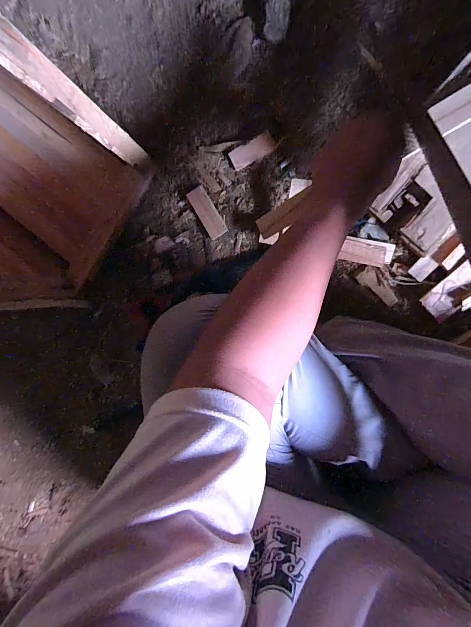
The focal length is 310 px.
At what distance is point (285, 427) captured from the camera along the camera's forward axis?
360mm

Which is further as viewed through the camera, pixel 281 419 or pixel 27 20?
pixel 27 20

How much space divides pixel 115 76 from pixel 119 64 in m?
0.023

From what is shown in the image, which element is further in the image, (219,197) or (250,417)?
(219,197)

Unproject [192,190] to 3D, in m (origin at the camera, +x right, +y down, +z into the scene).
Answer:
(-0.079, -0.227, 0.564)

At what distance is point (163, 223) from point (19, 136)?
0.315 meters

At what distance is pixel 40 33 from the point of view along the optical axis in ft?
1.821

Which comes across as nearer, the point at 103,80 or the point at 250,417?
the point at 250,417

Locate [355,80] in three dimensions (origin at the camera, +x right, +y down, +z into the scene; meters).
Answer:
(0.199, -0.388, 0.507)

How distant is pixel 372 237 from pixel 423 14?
12.77 inches

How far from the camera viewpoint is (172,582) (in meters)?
0.152

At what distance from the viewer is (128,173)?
561 millimetres

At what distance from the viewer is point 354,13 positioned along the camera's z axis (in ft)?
1.620

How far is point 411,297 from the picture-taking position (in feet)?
1.691

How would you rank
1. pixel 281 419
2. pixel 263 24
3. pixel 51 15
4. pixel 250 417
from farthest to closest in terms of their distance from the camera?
pixel 51 15 → pixel 263 24 → pixel 281 419 → pixel 250 417

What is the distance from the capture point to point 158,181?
570mm

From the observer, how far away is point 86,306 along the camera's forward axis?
57.8 cm

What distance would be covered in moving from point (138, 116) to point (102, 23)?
0.578 feet

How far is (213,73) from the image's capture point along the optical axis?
53.9cm

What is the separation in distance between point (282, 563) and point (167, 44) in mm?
758

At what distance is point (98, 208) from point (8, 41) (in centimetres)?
31.8

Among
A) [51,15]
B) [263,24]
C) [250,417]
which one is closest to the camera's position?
[250,417]

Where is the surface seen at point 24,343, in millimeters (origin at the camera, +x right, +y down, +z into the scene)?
(-320, 45, 463)
